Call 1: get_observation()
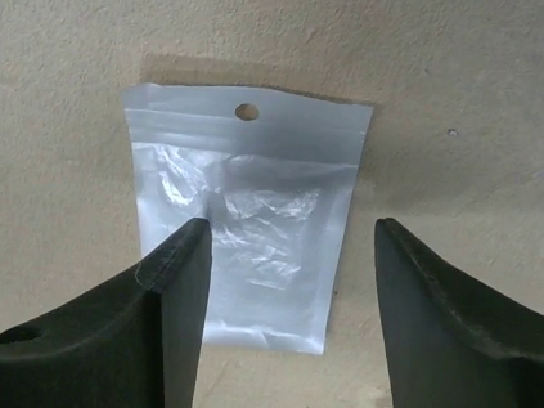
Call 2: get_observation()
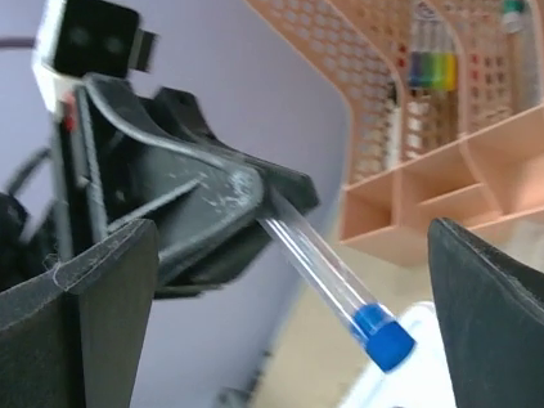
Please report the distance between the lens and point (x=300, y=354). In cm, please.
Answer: about 73.0 cm
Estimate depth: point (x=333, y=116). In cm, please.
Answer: about 79.0 cm
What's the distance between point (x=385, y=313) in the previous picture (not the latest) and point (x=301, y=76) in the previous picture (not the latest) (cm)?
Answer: about 5.9 cm
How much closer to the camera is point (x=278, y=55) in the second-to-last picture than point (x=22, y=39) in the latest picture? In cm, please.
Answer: 48.6 cm
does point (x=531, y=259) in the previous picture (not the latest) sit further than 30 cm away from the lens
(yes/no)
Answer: no
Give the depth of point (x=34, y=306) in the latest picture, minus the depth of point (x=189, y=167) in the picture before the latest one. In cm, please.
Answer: -5.9 cm
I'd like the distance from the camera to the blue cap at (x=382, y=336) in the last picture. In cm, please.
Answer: about 15.6 cm
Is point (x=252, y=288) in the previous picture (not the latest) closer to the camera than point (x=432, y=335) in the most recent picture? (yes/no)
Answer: yes
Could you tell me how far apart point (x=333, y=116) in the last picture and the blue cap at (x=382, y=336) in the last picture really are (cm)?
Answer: about 65.7 cm
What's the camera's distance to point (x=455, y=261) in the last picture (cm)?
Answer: about 12.3 cm
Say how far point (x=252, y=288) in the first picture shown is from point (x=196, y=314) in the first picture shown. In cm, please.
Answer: about 5.0 cm
